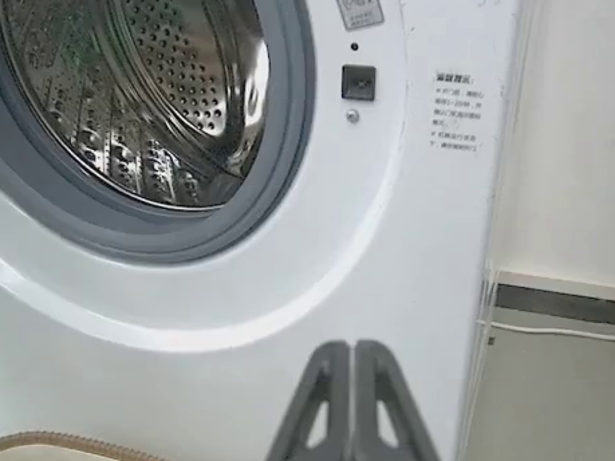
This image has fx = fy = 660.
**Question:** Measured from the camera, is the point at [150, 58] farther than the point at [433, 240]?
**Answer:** Yes.

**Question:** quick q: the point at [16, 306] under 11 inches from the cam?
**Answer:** No.

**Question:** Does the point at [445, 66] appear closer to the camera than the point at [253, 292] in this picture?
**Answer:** Yes.

